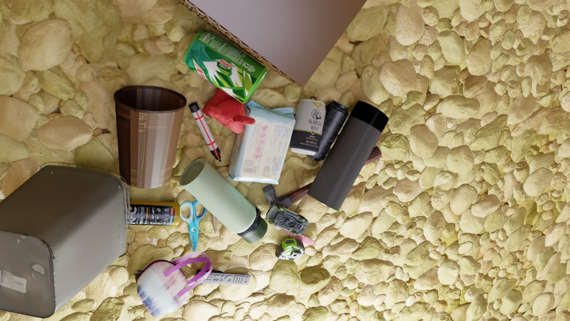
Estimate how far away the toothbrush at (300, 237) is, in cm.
113.9
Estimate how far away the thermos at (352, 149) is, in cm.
104.3
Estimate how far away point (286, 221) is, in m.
1.054
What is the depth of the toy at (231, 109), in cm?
91.7
